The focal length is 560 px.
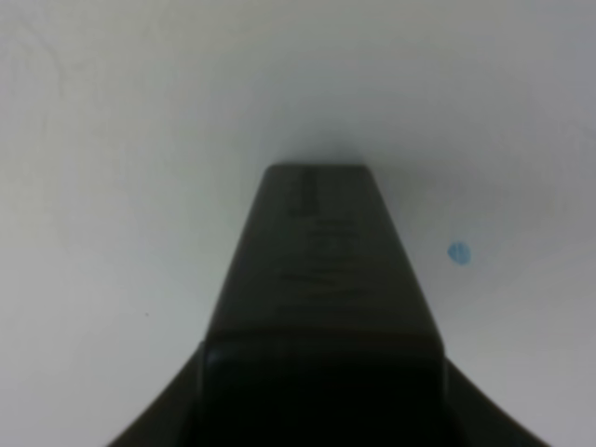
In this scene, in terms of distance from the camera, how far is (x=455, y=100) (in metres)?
0.17

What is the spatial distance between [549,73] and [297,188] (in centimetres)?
8.3

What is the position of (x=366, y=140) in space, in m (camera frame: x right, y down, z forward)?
(0.021, -0.026, 0.170)

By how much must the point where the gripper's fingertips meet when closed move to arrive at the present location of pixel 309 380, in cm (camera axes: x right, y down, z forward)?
(-0.3, -0.9, -4.0)

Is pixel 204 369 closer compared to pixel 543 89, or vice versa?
pixel 204 369

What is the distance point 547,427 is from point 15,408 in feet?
0.62

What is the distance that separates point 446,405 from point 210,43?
0.388 feet

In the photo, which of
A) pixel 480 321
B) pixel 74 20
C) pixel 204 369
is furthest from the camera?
pixel 480 321

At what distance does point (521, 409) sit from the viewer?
0.20m

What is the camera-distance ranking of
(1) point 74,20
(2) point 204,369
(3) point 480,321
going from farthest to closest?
(3) point 480,321 > (1) point 74,20 > (2) point 204,369

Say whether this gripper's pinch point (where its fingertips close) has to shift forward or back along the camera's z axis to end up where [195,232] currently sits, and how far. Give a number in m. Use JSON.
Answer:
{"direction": "forward", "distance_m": 0.059}

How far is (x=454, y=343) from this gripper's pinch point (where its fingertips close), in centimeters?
8.8

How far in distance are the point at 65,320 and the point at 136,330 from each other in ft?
0.08

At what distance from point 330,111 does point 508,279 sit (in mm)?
81

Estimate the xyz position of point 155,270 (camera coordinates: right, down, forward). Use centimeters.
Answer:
(-4.6, 1.4, 18.2)

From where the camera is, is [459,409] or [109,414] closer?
[459,409]

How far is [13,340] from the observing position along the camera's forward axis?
0.19 m

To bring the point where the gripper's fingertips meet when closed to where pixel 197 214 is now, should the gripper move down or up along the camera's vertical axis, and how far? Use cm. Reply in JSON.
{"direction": "up", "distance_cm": 3.5}

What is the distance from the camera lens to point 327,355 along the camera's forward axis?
8.0 cm

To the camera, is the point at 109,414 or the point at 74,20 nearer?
the point at 74,20

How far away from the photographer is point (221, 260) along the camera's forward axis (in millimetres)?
182

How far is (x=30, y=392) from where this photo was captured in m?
0.20

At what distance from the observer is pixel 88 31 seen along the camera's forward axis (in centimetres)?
15.9

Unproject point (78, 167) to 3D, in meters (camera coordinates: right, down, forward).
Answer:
(-0.066, -0.018, 0.171)

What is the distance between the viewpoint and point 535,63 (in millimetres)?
164

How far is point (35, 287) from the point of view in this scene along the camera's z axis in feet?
0.60

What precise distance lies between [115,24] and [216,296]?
0.09 meters
